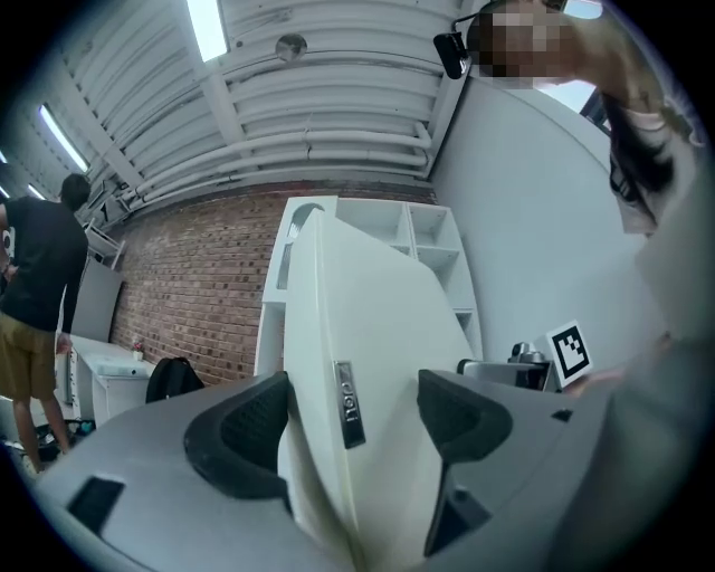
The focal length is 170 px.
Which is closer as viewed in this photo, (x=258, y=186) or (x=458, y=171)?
(x=458, y=171)

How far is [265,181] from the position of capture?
1.488m

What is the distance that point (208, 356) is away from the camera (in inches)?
35.45

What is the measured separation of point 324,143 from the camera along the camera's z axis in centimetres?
117.3

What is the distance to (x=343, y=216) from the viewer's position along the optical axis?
1059 mm

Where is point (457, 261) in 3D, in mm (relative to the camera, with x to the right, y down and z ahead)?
(583, -140, 886)

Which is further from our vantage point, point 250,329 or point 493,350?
point 250,329

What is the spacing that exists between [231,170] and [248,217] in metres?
0.572

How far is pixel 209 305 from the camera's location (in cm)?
102.8

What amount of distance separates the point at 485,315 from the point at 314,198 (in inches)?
49.12

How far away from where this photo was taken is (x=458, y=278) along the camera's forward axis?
2.867 feet

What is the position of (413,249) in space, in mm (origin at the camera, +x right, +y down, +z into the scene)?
(300, -191, 846)

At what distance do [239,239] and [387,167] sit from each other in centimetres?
144.9

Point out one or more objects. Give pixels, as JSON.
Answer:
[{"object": "small sewn tag", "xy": [348, 404]}]

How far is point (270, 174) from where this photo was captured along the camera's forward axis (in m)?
1.398

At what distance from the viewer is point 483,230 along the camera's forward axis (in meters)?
0.893

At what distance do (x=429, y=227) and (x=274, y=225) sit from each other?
1218 millimetres

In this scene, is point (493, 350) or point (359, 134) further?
point (359, 134)
